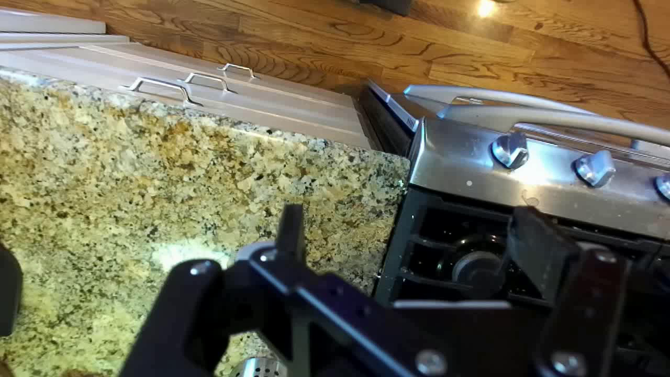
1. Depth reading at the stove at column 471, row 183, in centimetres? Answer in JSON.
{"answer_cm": 52.8}
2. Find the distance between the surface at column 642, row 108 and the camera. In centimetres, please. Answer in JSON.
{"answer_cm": 152.2}
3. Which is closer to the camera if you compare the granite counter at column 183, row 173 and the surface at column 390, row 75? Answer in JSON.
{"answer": "granite counter at column 183, row 173"}
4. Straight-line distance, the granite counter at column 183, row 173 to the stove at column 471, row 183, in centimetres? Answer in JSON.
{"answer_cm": 39.8}
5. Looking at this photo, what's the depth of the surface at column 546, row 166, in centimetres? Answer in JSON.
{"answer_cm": 54.4}
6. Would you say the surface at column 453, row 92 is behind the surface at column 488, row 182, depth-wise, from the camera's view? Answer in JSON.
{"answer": true}
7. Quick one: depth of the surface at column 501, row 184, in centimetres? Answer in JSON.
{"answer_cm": 52.8}
